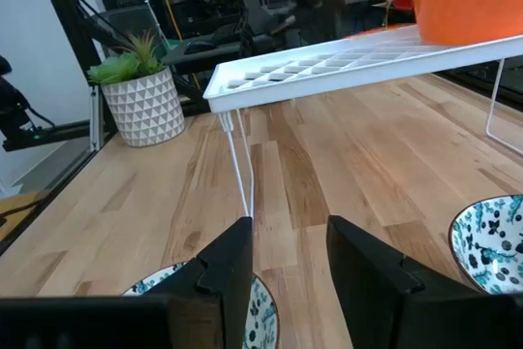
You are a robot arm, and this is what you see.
Q1. For the fingers to point straight at the white rack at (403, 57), how much horizontal and vertical travel is needed? Answer in meters. Leave out the unit. Positive means right and down.
A1. (+0.112, -0.056)

Q2. For alignment with the patterned bowl at (507, 231), what lateral step should the arm take? Answer in meters. Leave out the unit. Positive means right.
A2. +0.174

Q3. Is the gripper going to be short of the white rack even after moving 0.08 m in the direction it points? True or false?
A3. true

Q4. How far from the camera would you say the patterned bowl at (507, 231) is? Answer in meters. Leave out the unit.
A4. 0.233

